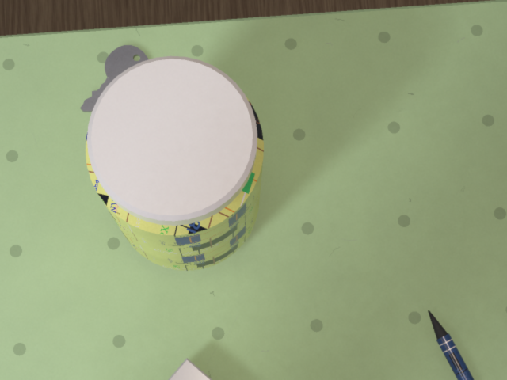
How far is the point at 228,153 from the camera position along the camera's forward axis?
1.535 ft

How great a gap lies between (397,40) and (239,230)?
16.1 cm

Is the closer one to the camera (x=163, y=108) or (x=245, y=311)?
(x=163, y=108)

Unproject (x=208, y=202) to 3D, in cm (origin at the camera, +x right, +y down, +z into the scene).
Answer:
(-1.9, 0.5, 46.4)

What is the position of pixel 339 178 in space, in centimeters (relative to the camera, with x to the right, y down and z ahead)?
(4.7, -0.6, 61.4)

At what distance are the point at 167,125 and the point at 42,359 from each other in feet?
0.610

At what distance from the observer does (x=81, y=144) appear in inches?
24.26

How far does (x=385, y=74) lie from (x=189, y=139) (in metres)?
0.192

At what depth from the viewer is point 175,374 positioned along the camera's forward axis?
569 millimetres

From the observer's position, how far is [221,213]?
1.576 ft

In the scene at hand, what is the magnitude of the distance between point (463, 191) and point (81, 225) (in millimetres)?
210

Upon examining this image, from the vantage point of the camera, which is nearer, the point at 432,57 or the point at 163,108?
the point at 163,108

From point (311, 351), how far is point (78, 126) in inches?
7.01

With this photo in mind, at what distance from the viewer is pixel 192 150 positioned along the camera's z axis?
1.535 feet

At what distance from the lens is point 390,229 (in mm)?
609

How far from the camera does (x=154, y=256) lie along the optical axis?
56.2 centimetres

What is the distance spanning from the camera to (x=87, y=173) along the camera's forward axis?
61.3 cm

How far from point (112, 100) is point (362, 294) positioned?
199mm

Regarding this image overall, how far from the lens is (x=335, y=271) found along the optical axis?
0.604m

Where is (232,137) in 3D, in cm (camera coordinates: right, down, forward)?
(-0.9, -2.2, 46.9)
